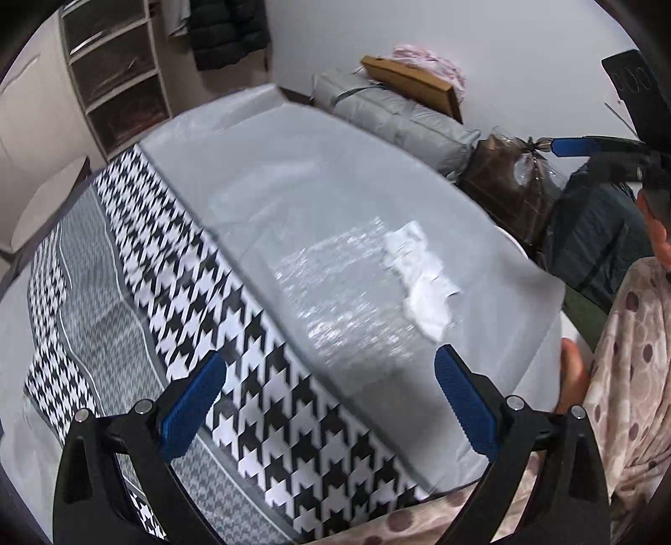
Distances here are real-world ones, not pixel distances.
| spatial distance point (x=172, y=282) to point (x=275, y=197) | 163 millimetres |
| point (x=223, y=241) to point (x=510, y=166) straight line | 823 millimetres |
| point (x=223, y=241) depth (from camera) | 279 millimetres |
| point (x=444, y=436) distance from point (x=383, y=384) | 77 millimetres |
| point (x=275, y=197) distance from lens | 308 millimetres |
